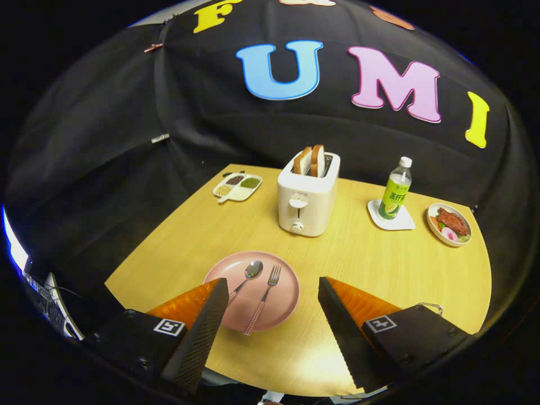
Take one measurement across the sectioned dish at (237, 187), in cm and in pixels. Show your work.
Real size ≈ 18.3 cm
Opposite edges: (213, 189), (260, 184)
Apparent size = √((260 - 213)² + (189 - 184)²) = 47 px
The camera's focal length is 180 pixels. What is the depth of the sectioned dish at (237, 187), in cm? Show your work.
Depth = focal length · real size / apparent size = 180 · 18.3 / 47 = 70.1 cm
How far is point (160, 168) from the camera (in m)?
0.85
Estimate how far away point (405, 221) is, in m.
0.45
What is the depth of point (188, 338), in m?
0.06
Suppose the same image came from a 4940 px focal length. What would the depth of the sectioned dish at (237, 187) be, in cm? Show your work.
Depth = focal length · real size / apparent size = 4940 · 18.3 / 47 = 1923.4 cm
